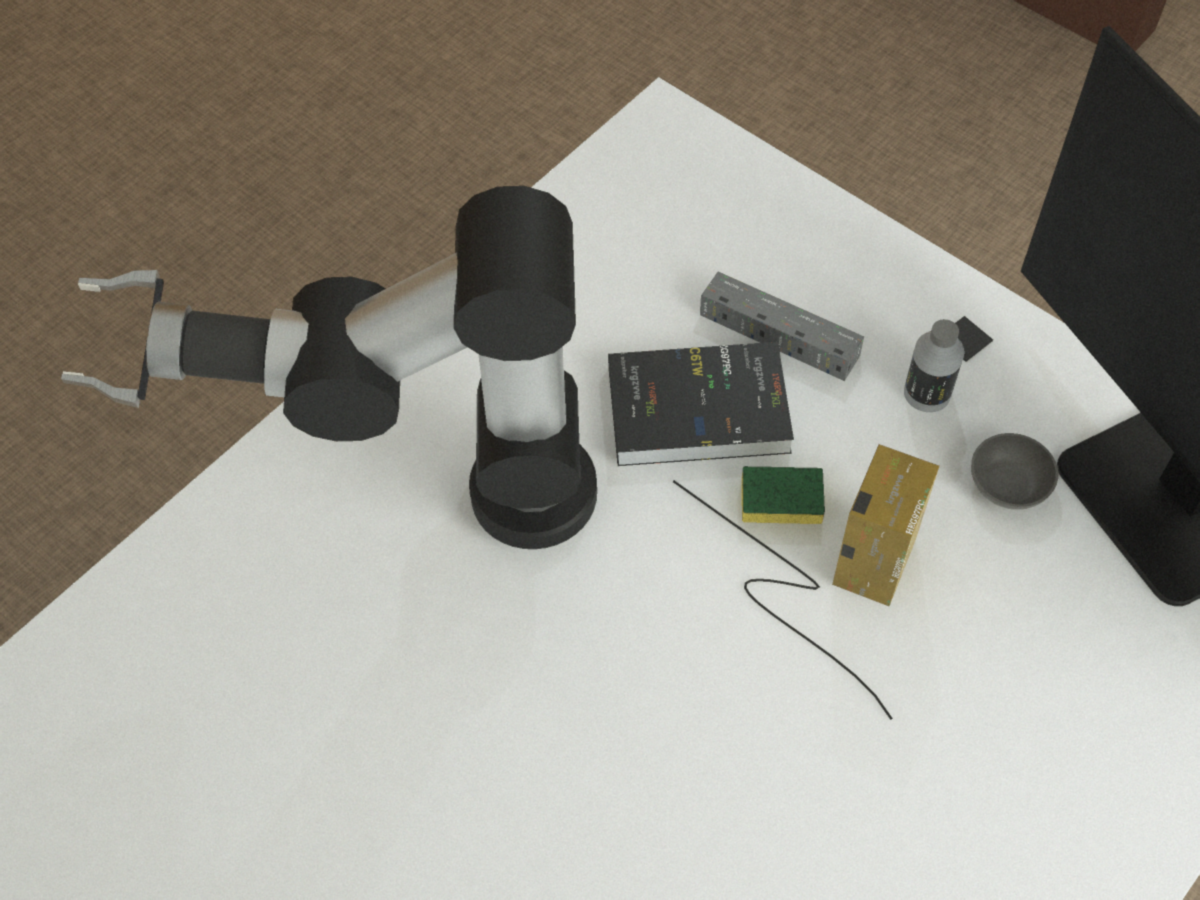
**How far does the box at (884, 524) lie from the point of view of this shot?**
1.56 metres.

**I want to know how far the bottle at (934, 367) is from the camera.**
1.74 metres.

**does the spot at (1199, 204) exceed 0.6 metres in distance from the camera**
Yes.

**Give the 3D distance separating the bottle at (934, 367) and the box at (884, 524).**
0.27 metres.

